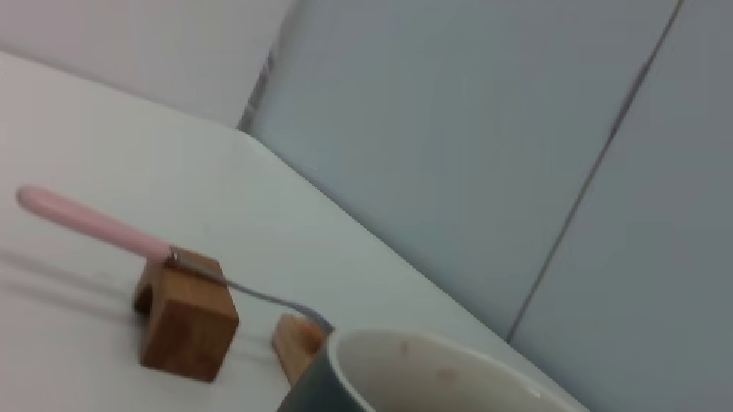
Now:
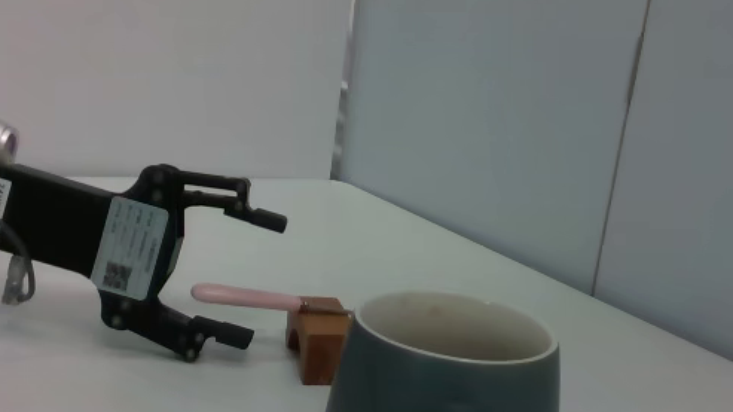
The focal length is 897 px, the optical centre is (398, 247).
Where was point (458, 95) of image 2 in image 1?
[412, 75]
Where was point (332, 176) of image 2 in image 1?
[239, 127]
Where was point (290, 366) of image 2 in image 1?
[129, 333]
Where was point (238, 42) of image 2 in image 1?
out of view
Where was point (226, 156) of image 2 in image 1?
[123, 66]
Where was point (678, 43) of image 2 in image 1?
[691, 80]
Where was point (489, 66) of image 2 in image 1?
[459, 51]
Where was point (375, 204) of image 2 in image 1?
[281, 171]
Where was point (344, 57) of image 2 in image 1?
out of view
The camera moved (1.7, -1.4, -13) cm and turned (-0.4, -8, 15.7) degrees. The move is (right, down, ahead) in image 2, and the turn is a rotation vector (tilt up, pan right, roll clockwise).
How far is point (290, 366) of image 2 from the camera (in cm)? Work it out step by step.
Match in image 1: (129, 333)
Lens distortion: small
Corrected for the turn = (129, 333) rotated by (0.4, 8, -15.7) degrees = (291, 375)
Shift in y = 375 - 366 = 9 px, too small to triangulate
Depth by eye: about 51.0 cm
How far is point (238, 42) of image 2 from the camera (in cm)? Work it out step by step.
Match in image 1: out of view, so can't triangulate
Depth by eye: about 93.9 cm
